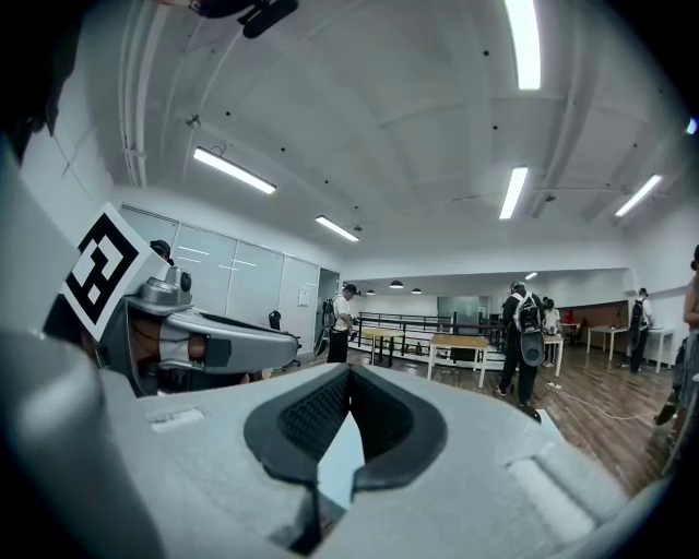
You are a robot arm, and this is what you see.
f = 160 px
Q: Depth-wise, point (351,198) or point (312,153): which comes first?
A: Point (312,153).
Q: What distance is point (433,191) from the camera at?
A: About 2.95 meters.
Q: If I'm looking through this camera, how far away is point (321,205)?
A: About 3.71 meters.
Q: Need to know if point (426,310) is further from the camera than point (310,297). Answer yes or no.
A: Yes.
Q: Does point (474,256) sit beyond the 5.9 meters mark from the camera? Answer yes or no.
A: No.
Q: how far apart point (321,205) and point (474,256)
A: About 3.80 meters.
